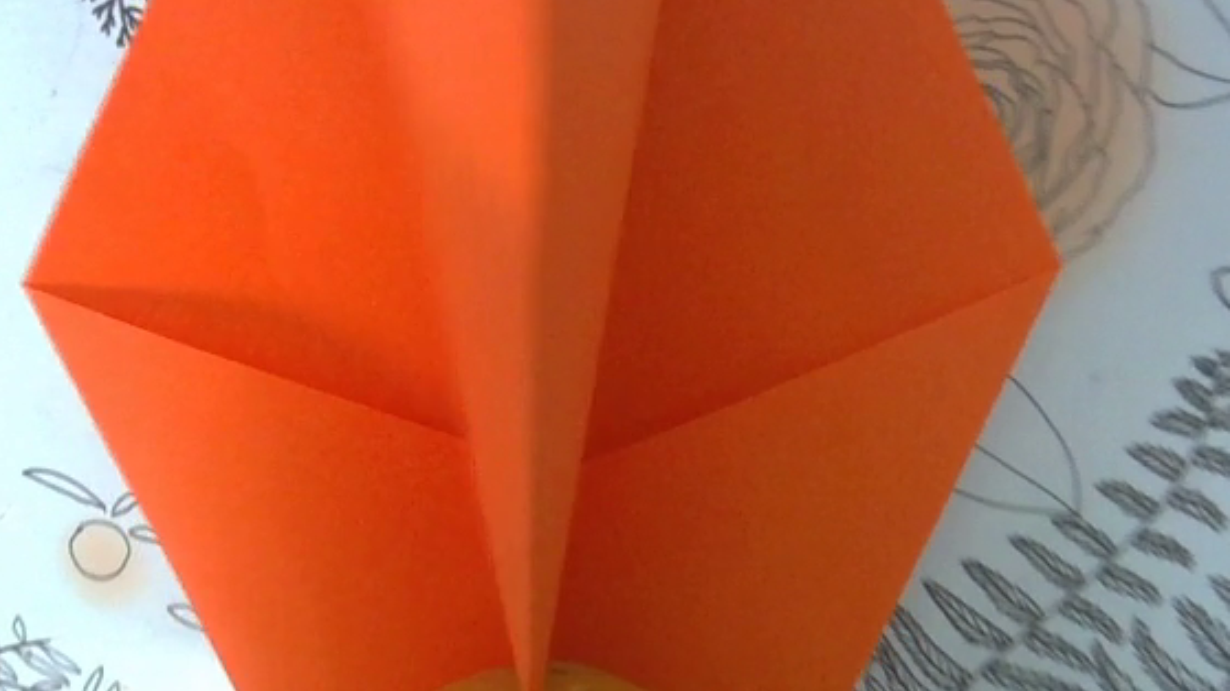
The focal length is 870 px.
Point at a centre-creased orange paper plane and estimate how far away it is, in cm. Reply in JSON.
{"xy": [542, 273], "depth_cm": 7.8}
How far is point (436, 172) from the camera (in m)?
0.081
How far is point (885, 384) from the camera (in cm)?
8.3
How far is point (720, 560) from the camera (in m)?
0.085
